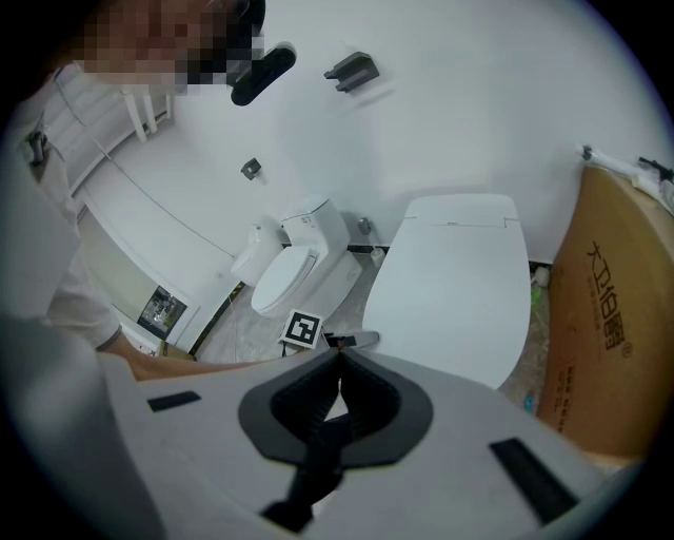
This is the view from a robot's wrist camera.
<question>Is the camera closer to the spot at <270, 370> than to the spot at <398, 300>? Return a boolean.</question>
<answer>True</answer>
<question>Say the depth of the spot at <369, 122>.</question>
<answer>Roughly 54.1 cm from the viewpoint.</answer>
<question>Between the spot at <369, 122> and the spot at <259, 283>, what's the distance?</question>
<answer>I'd say 104.8 cm.</answer>
